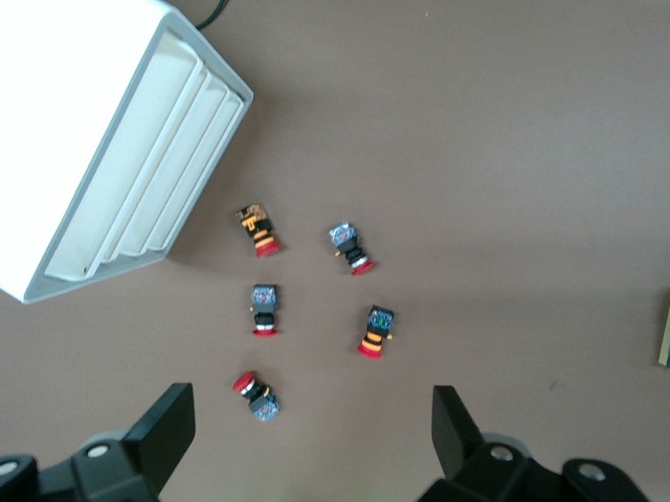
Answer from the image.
(1) What's the straight distance from pixel x=336, y=232 over to pixel x=235, y=100? I need it in m. Round it.
Solution: 0.23
(2) What's the straight distance from pixel x=609, y=185 over to pixel x=620, y=431? I need it in m. Round it.
Solution: 0.40
(3) What's the straight distance from pixel x=288, y=286 over to pixel x=117, y=107? I need it in m. Round it.
Solution: 0.37
(4) closer to camera: pixel x=620, y=431 or pixel x=117, y=107?
Solution: pixel x=117, y=107
(5) How far away does pixel x=609, y=185 sit from the point where this was shot? I need it in m. Round it.
Solution: 0.60
(6) What is the depth value of pixel x=336, y=232? I need it in m. Round it.
Solution: 0.59
(7) Camera-to-pixel x=576, y=225 range? I need it in m. Round it.
Solution: 0.61
(8) How far does the camera sit from pixel x=288, y=286? I need it in m. Round it.
Solution: 0.64
